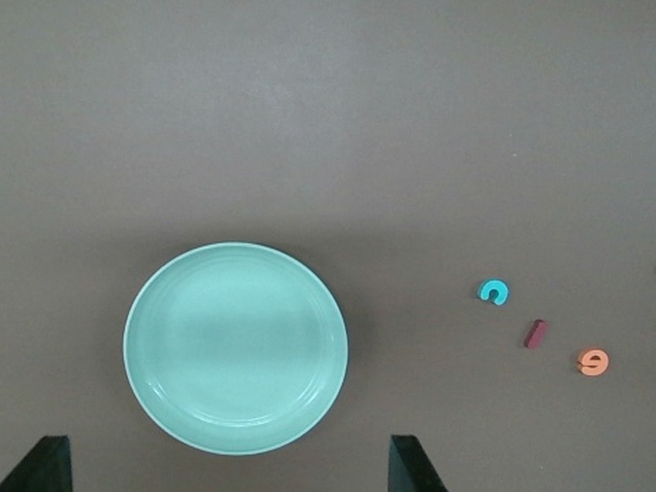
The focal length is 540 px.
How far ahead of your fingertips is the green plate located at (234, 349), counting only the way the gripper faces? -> Approximately 32.8 cm.
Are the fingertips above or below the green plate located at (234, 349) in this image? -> Below.
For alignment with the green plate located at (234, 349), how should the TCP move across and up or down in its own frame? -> 1.9 cm to the left and 6.4 cm down.
